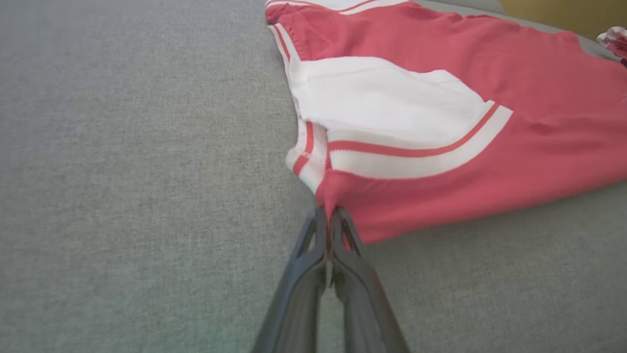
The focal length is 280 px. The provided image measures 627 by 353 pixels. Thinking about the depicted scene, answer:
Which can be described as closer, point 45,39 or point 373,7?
point 45,39

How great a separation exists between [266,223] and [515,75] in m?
0.260

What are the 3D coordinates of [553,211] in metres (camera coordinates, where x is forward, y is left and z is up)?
(0.168, -0.157, -0.023)

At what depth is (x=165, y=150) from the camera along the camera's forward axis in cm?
14.7

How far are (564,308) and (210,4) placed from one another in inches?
13.57

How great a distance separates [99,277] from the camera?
11.1cm

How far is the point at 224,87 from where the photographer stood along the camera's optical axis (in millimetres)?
182

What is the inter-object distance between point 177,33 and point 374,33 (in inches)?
6.31

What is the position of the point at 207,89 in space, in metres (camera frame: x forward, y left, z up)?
(0.179, 0.066, 0.054)

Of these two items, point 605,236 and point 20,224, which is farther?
point 605,236

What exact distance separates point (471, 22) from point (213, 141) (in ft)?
1.012

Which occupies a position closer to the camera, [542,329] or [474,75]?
[542,329]

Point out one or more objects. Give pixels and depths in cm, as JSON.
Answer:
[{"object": "red cloth", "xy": [475, 146], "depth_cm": 15.6}]

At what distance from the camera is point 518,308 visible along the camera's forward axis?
0.131 metres

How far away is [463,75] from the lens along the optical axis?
0.750 ft

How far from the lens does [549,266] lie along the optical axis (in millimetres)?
147

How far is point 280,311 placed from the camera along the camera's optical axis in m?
0.061

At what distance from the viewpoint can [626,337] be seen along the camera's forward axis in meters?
0.133
